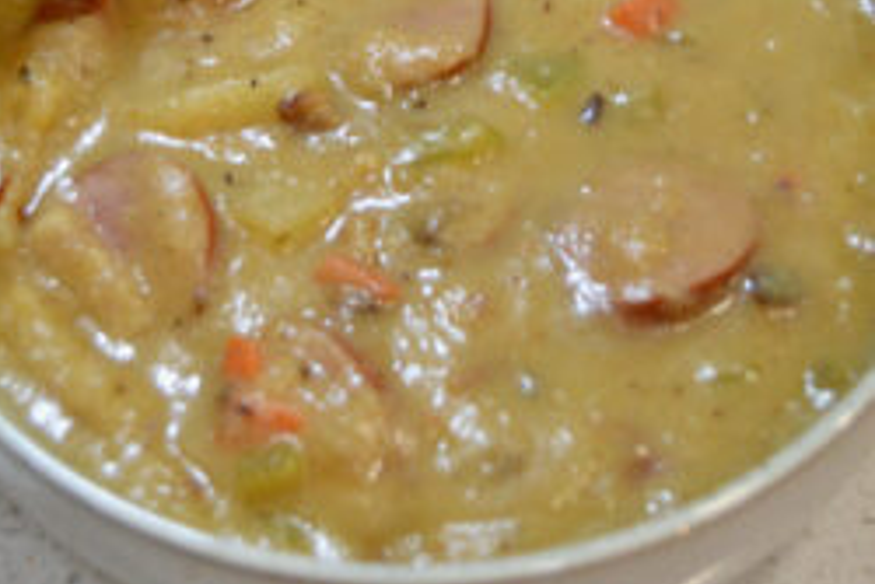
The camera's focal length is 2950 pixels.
Question: Give an estimate of the distance between the sliced kielbasa sausage @ (x=656, y=239) and the point at (x=677, y=442). A rough figure will do.
Answer: roughly 3 centimeters

Question: How far would I have to move to get from the point at (x=176, y=449) to the point at (x=589, y=365) in a straight line? A rough figure will do.
Answer: roughly 6 centimeters

Question: The sliced kielbasa sausage @ (x=656, y=239) — depth? A rough figure will do.
Answer: roughly 44 centimeters

Question: For this image, determine the depth of the point at (x=677, y=442). A rough figure will do.
Answer: roughly 42 centimeters

Question: Say the depth of the point at (x=866, y=85). A rough figure will do.
Answer: roughly 46 centimeters

Question: From the camera, how far is the point at (x=589, y=365)? A rough figure will do.
Answer: roughly 43 centimeters

Question: Guess how far the point at (x=176, y=449) is from the lens. A rough figure will do.
Answer: roughly 42 centimeters

